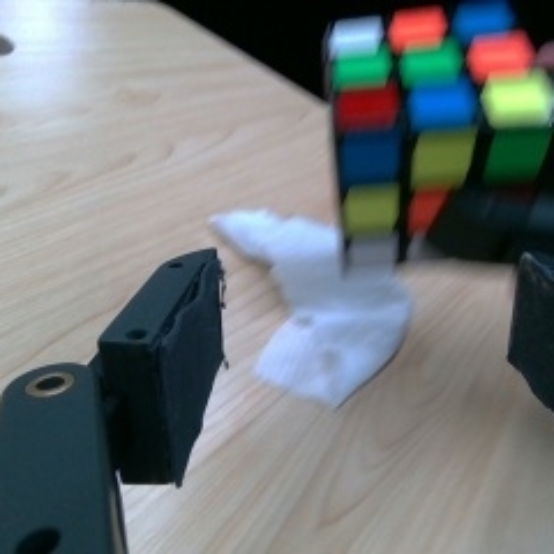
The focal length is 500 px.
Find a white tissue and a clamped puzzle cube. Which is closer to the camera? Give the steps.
White tissue: pixel (333, 345), depth ≈ 25.6 cm
Clamped puzzle cube: pixel (442, 98), depth ≈ 14.4 cm
Comparison: 14.4 < 25.6
Closer: clamped puzzle cube
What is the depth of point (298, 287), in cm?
28.2
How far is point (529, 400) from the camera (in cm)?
28.0
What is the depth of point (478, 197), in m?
0.145
